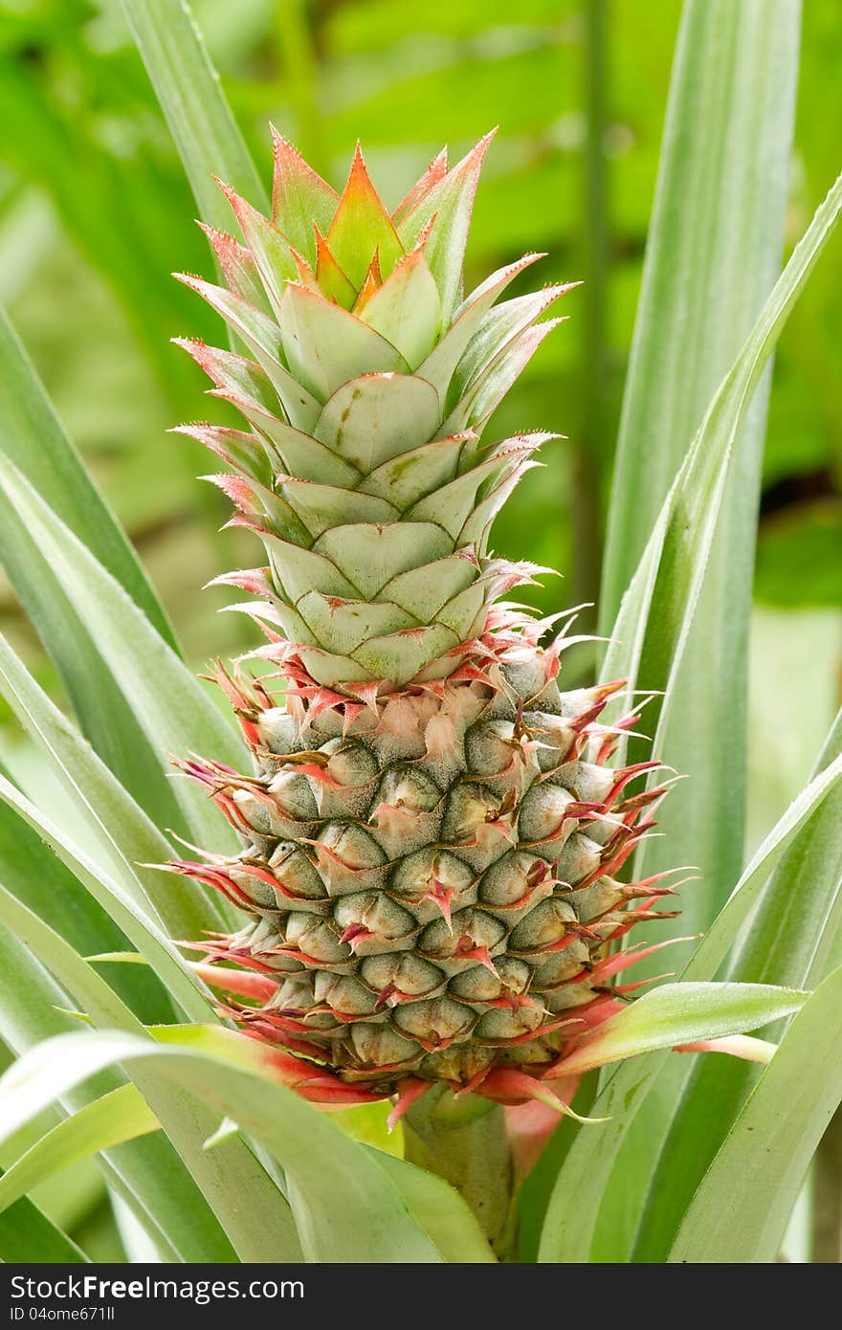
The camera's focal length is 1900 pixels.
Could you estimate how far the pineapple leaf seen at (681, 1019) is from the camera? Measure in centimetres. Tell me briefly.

Estimated at 45.5 centimetres.

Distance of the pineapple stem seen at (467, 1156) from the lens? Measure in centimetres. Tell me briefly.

Roughly 52.9 centimetres from the viewpoint.

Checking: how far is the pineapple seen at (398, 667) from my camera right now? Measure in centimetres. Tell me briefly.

48.0 centimetres, roughly.

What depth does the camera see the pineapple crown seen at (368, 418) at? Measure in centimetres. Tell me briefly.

46.5 centimetres from the camera.

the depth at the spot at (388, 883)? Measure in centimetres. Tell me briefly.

About 48.5 centimetres.

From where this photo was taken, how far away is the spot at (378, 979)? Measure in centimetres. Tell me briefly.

Maybe 48.4 centimetres.

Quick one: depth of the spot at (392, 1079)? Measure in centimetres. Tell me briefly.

It's about 51.3 centimetres away.

